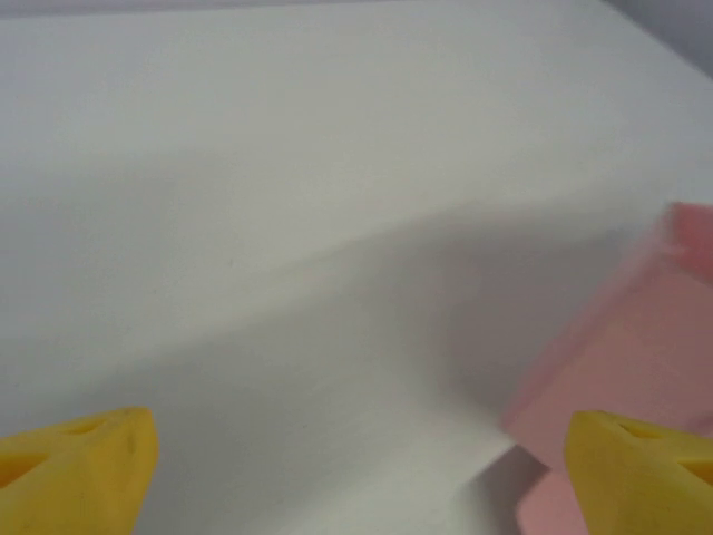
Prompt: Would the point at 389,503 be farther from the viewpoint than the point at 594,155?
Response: No

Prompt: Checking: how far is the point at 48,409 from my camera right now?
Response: Approximately 0.179 m

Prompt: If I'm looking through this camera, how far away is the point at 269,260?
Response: Approximately 0.244 m

